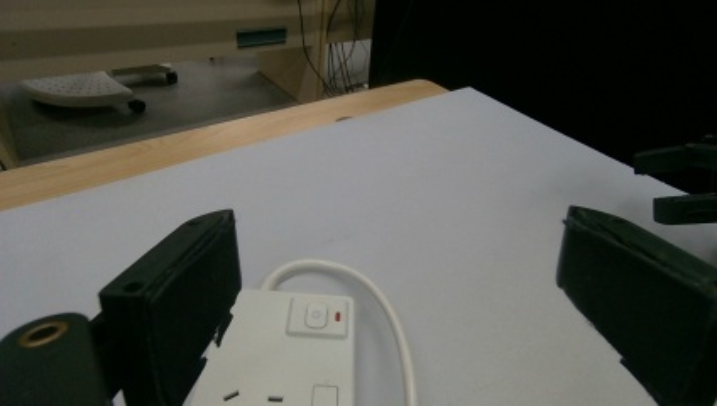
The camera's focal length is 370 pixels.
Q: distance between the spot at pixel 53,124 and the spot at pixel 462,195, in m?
1.754 m
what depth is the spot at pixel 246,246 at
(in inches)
12.1 in
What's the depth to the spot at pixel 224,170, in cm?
38.0 cm
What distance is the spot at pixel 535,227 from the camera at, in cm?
37.2 cm
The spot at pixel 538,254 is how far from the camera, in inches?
13.5 in
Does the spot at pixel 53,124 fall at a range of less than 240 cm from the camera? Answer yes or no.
Yes
